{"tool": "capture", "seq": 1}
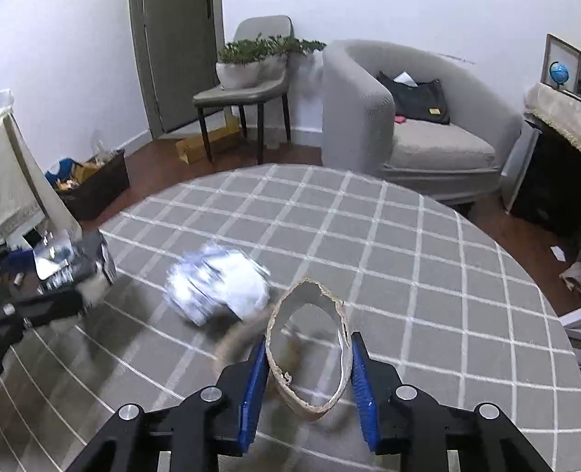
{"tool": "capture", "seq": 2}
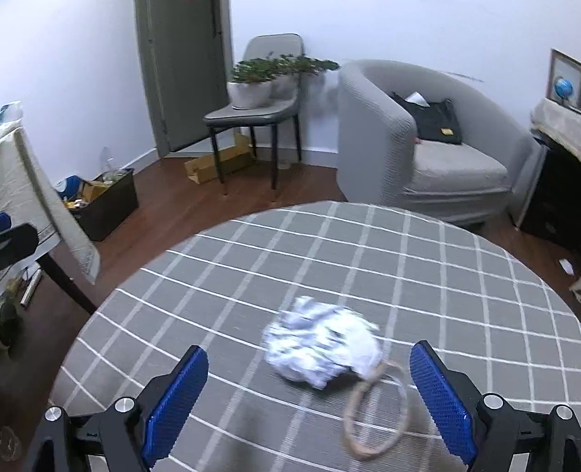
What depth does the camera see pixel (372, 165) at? 843 mm
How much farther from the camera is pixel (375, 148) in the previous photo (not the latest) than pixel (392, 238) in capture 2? 492 mm
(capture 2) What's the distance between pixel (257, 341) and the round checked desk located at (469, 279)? 192 mm
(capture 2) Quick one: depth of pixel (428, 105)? 1080 mm
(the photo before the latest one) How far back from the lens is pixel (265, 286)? 168 mm
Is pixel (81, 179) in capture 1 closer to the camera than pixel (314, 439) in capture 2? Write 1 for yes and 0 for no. 0
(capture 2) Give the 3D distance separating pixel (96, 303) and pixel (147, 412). 1145 mm
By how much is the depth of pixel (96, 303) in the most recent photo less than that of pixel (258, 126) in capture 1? 316 mm
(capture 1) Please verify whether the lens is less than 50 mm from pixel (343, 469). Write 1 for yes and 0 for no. 0
